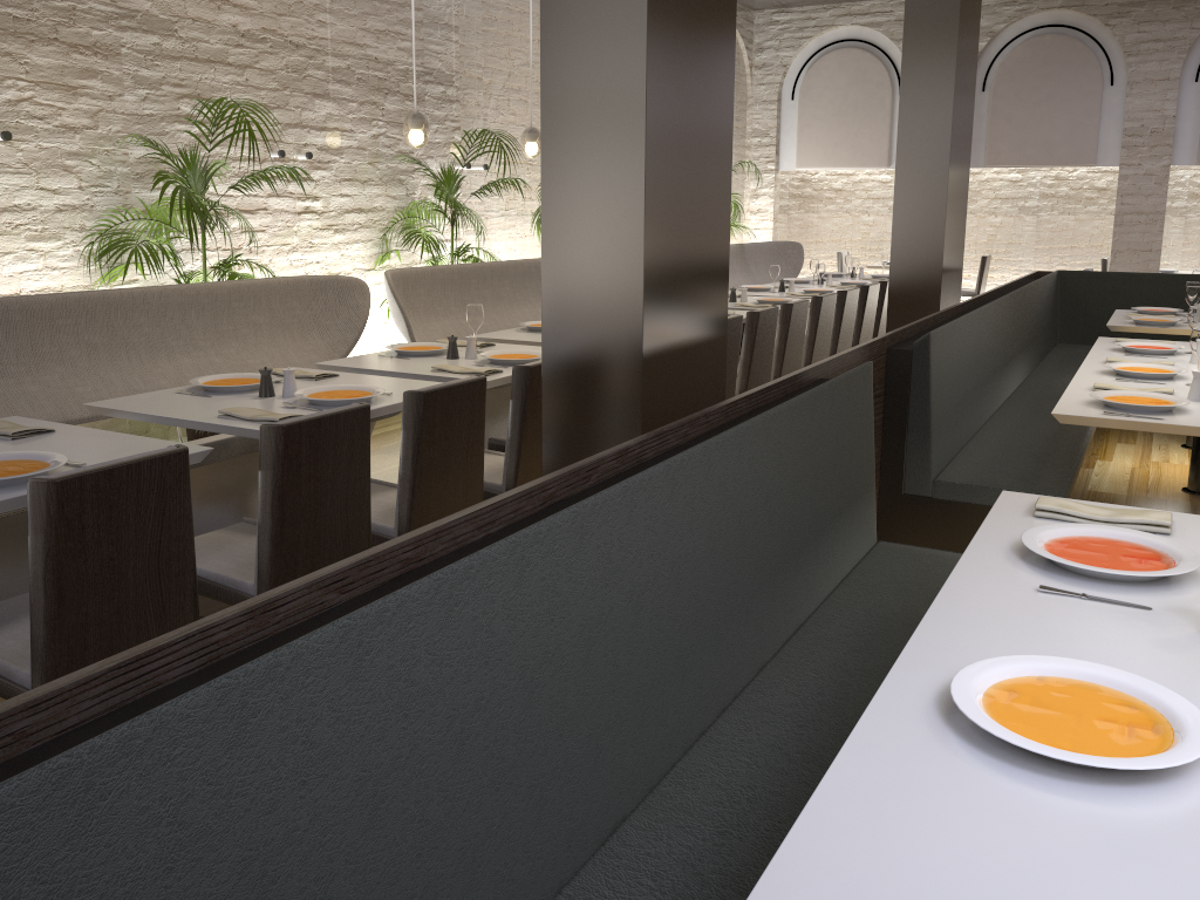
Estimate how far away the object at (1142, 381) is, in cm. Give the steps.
Edges: (1115, 380), (1167, 384)
Real span ~ 21.2 cm
Span in pixels = sqrt((1167 - 1115)**2 + (384 - 380)**2) = 52 px
Focal length ~ 1040 px
Depth = focal length * real span / span in pixels = 1040 * 21.2 / 52 = 424.0 cm
